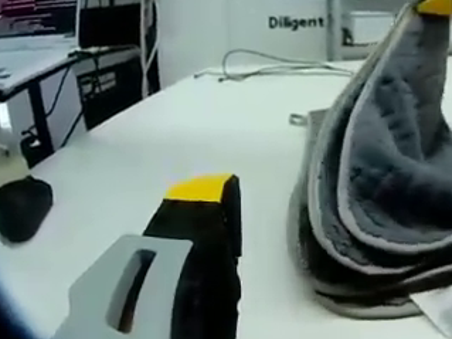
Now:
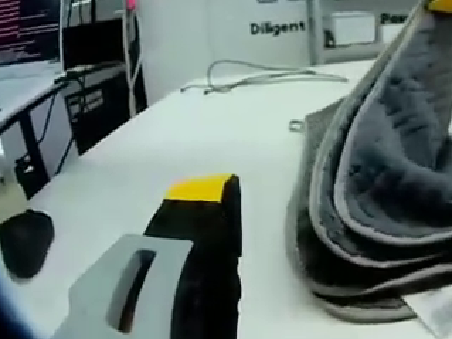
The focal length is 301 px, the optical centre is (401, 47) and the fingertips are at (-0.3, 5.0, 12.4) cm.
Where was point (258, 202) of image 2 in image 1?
[260, 197]
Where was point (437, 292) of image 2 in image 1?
[445, 291]
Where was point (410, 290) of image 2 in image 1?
[416, 288]
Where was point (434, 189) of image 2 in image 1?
[444, 190]
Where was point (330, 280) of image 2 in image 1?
[333, 279]
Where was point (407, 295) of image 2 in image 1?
[414, 294]
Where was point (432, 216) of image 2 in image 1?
[444, 218]
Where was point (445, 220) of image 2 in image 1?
out of view
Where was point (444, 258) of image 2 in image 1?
out of view
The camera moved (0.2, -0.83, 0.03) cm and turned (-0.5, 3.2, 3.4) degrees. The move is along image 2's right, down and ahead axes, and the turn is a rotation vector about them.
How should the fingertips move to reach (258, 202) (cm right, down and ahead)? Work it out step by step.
Match in image 1: (260, 197)
Lens distortion: too large to triangulate
Depth by eye ≈ 24.5 cm
Right of the camera ≈ -14.2 cm
Down from the camera ≈ 15.3 cm
Offset = (right, down, depth) − fingertips = (-14.2, 15.3, 24.5) − (-0.3, 5.0, 12.4) = (-13.9, 10.3, 12.1) cm
Is that point where the fingertips would close? no
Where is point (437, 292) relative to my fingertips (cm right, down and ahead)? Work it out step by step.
Match in image 1: (445, 291)
Lens distortion: too large to triangulate
Depth by eye ≈ 13.0 cm
Right of the camera ≈ 2.1 cm
Down from the camera ≈ 14.2 cm
Offset = (right, down, depth) − fingertips = (2.1, 14.2, 13.0) − (-0.3, 5.0, 12.4) = (2.4, 9.2, 0.6) cm
Is that point where the fingertips would close? no
